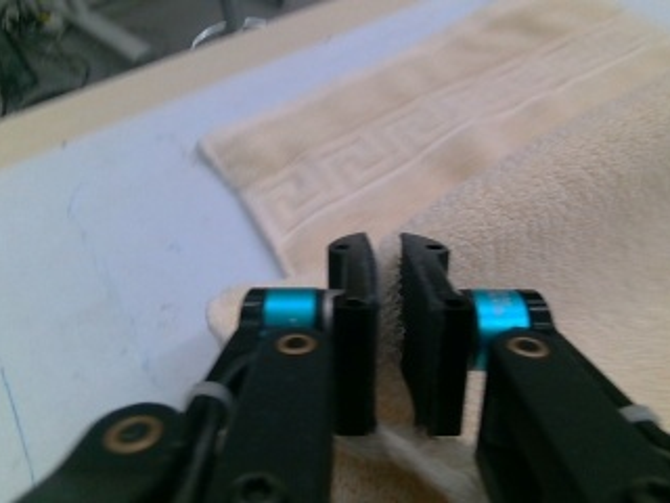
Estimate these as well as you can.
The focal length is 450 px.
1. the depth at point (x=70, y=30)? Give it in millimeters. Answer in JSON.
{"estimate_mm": 1514}
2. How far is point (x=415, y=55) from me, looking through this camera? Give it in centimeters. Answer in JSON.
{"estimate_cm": 33.1}
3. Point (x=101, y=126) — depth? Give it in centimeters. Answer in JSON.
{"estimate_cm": 29.0}
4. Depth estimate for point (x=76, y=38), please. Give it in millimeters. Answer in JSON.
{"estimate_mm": 1485}
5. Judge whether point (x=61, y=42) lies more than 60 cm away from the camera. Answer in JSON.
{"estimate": true}
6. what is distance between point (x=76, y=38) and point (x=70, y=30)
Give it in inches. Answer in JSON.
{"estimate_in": 2.5}
